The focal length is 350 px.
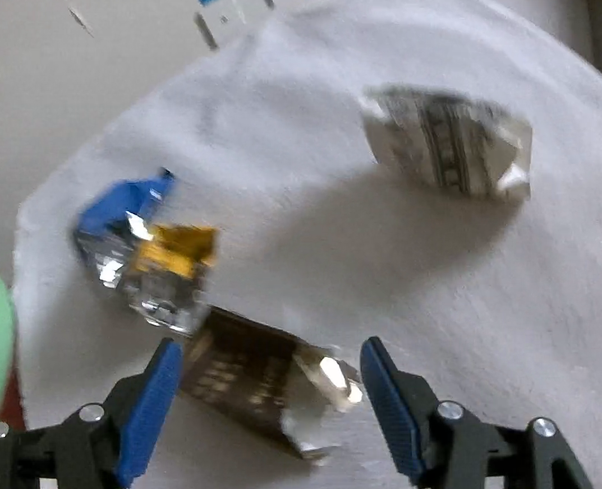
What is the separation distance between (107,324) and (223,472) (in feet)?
0.372

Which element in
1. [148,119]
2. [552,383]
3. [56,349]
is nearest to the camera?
[552,383]

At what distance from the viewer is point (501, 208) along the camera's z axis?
0.521 feet

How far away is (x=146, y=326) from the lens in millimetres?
176

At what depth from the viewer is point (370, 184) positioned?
0.184m

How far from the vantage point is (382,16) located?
0.832 ft

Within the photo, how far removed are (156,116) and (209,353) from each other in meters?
0.211

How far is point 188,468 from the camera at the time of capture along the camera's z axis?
0.135 m

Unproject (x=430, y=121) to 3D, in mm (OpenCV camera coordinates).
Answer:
(57, -54, 137)

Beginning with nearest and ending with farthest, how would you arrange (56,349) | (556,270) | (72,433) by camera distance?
1. (72,433)
2. (556,270)
3. (56,349)

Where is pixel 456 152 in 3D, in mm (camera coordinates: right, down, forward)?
(70, -41, 139)

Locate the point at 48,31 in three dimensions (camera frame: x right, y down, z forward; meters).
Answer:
(-0.339, -0.303, 0.311)

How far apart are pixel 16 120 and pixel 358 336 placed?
512 mm

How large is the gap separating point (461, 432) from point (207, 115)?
0.252m

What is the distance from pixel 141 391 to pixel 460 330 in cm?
13.1

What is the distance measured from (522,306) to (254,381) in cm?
12.7

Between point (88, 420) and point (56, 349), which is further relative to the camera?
point (56, 349)

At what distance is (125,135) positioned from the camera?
262 millimetres

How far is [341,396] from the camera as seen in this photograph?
125 millimetres

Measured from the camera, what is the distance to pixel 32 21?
282 mm

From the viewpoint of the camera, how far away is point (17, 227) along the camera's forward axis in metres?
0.255

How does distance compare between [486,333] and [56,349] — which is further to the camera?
[56,349]

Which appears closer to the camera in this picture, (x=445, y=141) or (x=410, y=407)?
(x=410, y=407)
